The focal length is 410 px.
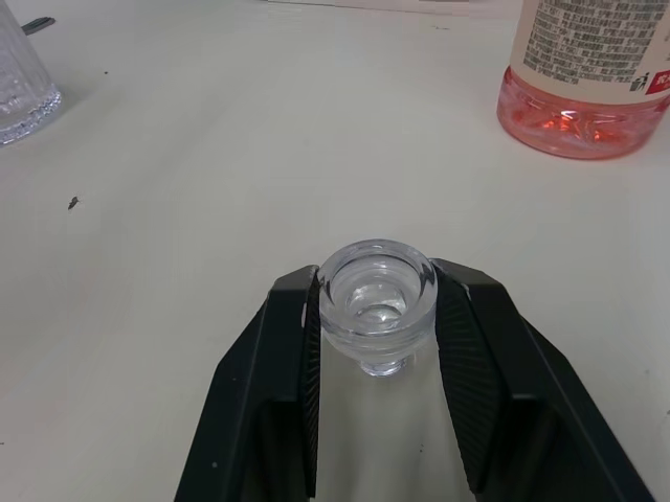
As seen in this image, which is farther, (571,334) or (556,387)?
(571,334)

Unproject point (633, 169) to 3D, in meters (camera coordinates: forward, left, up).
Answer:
(0.149, -0.108, 0.028)

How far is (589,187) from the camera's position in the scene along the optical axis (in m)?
0.145

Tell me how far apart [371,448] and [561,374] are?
4.6 centimetres

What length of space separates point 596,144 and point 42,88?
0.849ft

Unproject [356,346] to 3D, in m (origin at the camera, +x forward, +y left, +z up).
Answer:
(0.092, -0.005, -0.022)

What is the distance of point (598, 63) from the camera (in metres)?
0.134

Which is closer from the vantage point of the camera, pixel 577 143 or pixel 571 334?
pixel 571 334

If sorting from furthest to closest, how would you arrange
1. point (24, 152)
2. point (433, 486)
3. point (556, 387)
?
point (24, 152), point (433, 486), point (556, 387)

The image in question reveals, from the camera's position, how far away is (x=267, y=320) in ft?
0.237

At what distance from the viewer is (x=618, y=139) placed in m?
0.150

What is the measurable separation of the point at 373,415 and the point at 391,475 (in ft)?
0.042

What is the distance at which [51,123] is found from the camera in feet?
0.645

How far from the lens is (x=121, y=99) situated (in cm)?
20.8

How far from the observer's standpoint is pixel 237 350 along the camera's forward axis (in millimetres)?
68

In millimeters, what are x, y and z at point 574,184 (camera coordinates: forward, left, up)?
(147, -85, 22)

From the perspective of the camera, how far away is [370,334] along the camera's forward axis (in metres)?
0.090

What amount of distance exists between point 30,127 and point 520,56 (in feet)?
0.722

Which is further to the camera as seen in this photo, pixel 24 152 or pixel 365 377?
pixel 24 152

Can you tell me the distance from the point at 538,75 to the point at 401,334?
4.58 inches

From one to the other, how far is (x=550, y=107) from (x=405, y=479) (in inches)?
5.33

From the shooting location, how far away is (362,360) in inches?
3.87

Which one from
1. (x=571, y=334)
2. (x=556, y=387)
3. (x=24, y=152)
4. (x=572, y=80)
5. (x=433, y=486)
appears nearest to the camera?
(x=556, y=387)
